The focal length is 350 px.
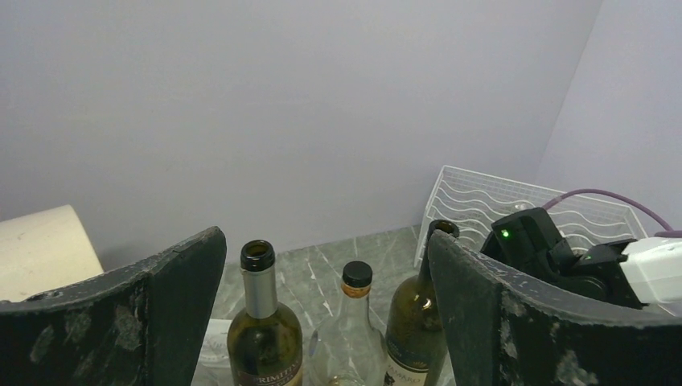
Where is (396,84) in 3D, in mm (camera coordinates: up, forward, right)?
(208, 647, 105)

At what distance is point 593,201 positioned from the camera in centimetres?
68.8

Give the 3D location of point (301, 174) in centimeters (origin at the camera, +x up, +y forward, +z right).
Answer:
(3.9, 66.6, -7.4)

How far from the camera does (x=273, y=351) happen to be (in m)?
0.322

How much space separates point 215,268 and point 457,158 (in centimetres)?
73.6

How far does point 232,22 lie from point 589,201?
73.6 cm

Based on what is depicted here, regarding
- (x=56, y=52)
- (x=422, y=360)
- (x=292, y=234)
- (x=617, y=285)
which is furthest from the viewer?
(x=292, y=234)

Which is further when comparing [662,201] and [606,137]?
[606,137]

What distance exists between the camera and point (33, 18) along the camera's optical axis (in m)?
0.428

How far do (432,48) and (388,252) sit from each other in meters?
0.412

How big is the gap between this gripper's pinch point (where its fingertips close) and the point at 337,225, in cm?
60.7

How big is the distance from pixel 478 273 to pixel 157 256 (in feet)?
0.314

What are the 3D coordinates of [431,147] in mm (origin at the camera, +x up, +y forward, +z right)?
(103, 749, 197)

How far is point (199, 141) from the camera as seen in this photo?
57.0 centimetres

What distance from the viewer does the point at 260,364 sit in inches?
12.57

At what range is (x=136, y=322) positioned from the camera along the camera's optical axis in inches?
3.33

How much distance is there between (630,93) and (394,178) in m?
0.505

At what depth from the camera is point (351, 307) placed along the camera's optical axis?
34.1 centimetres

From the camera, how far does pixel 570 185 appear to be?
0.839 metres

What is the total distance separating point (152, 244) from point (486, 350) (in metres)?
0.656

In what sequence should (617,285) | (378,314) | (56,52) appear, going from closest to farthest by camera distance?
(617,285) → (56,52) → (378,314)

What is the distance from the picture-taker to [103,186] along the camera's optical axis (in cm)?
55.0

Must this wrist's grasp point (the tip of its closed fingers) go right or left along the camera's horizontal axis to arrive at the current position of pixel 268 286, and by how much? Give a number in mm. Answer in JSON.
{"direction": "left", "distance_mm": 56}

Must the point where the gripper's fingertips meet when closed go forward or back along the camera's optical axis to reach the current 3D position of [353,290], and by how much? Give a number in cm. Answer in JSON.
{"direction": "forward", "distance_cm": 17.7}

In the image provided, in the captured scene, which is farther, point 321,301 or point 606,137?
point 606,137

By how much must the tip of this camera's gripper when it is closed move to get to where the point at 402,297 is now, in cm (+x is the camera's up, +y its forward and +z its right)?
(-9.3, 22.7, 7.4)

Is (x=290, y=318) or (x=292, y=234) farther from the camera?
(x=292, y=234)
